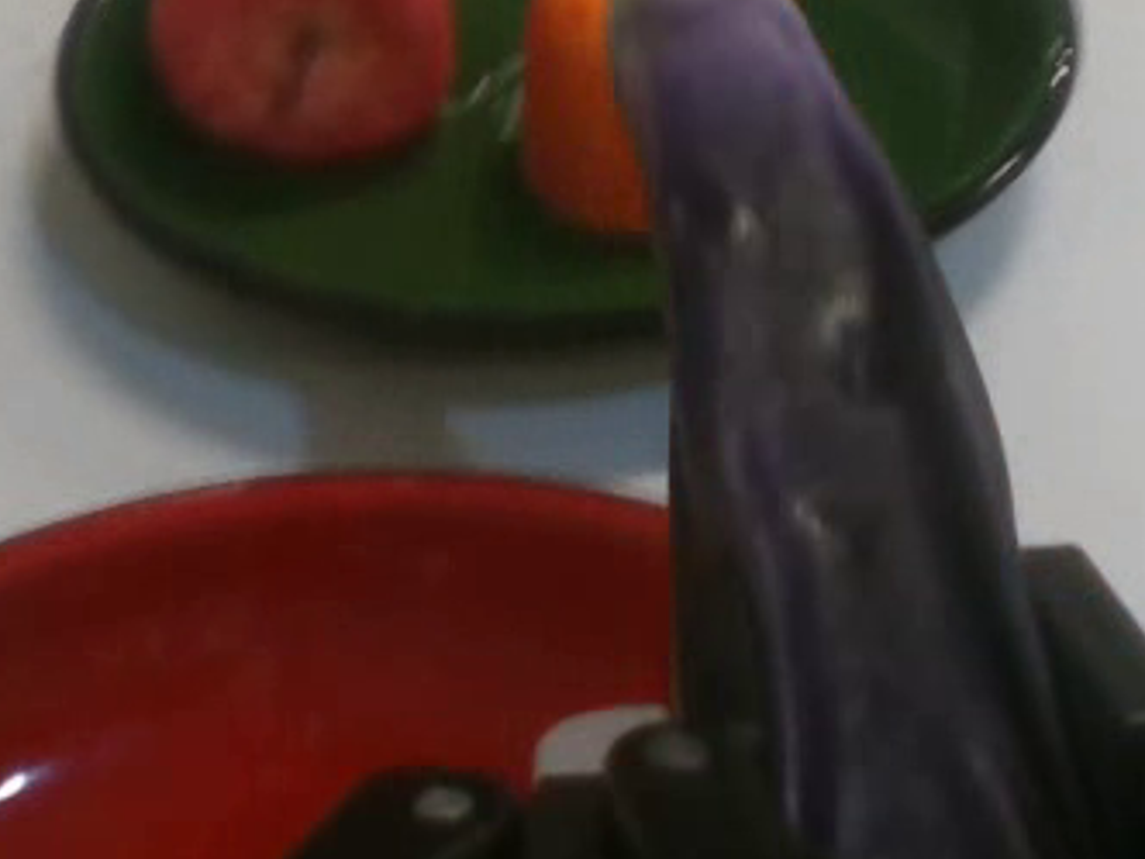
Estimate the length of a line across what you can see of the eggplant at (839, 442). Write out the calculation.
Actual span ≈ 2.8 cm
Opposite edges: (675, 482), (987, 408)
Span in the image = √((987 - 675)² + (482 - 408)²) = 321 px
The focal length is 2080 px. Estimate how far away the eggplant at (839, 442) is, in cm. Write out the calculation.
Depth = focal length · actual span / span in the image = 2080 · 2.8 / 321 = 18.1 cm
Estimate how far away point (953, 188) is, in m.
0.400
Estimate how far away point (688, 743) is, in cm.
13.5
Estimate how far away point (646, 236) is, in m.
0.434
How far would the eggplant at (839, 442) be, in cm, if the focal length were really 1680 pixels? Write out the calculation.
Depth = focal length · actual span / span in the image = 1680 · 2.8 / 321 = 14.7 cm
